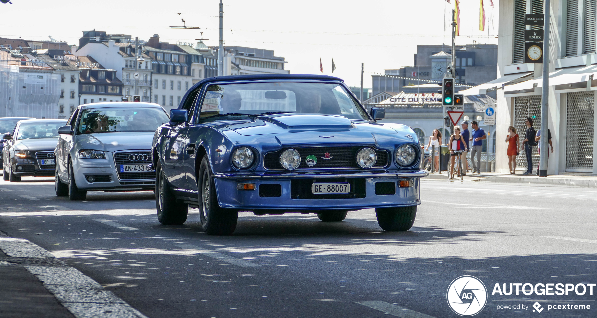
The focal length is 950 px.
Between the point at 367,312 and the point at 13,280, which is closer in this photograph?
the point at 367,312

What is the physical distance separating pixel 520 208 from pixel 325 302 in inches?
350

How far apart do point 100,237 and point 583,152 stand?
82.7 feet

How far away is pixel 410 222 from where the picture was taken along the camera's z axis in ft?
31.7

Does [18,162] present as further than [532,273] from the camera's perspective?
Yes

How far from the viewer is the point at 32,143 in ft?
78.6

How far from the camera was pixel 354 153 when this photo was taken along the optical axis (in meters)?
8.93

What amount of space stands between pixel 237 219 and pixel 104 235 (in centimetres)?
152

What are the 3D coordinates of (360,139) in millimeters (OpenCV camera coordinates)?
(581, -182, 8938)

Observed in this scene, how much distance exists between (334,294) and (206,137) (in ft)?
12.7

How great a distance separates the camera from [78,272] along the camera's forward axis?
6762mm

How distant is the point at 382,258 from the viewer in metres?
7.39

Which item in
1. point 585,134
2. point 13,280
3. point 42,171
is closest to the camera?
point 13,280

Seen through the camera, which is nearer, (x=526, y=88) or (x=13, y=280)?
(x=13, y=280)

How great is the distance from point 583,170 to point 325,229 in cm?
2335

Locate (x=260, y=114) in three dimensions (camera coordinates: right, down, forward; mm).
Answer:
(-394, -458, 9836)

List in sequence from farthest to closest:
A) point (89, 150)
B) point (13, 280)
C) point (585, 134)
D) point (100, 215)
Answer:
point (585, 134) → point (89, 150) → point (100, 215) → point (13, 280)

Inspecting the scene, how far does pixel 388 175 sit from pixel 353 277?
8.96ft

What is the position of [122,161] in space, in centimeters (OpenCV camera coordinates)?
(-291, 4, 1564)

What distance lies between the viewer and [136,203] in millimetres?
15133

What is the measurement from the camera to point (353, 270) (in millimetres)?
6746

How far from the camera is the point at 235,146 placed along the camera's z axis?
8.77 m

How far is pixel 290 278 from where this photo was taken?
640 centimetres
